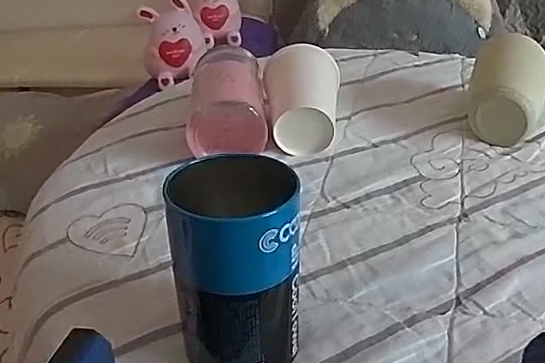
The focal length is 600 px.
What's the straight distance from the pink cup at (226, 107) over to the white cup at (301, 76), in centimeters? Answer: Approximately 8.0cm.
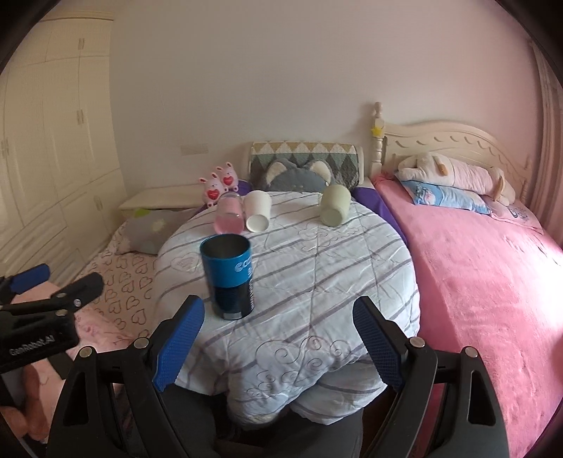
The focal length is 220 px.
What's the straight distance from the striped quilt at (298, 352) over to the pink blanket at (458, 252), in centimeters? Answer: Approximately 76.4cm.
